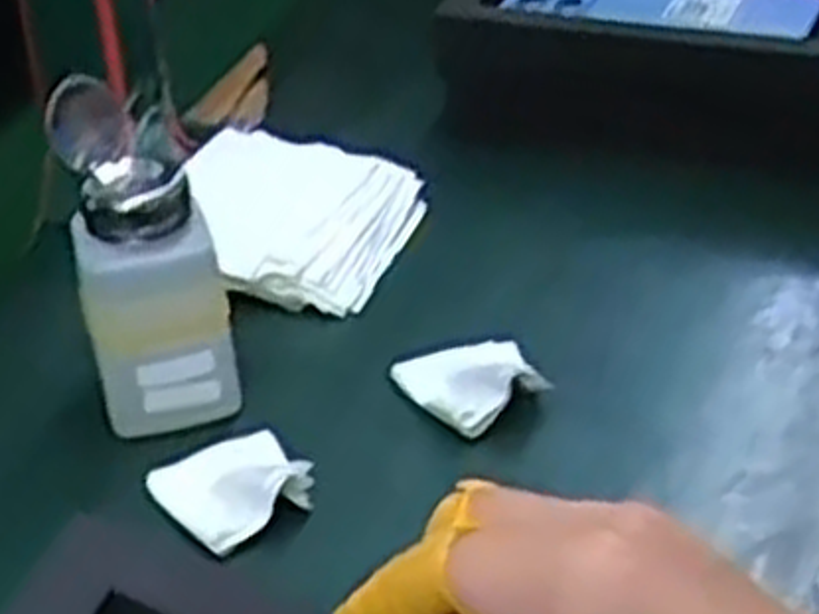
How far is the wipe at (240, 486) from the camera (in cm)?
56.7
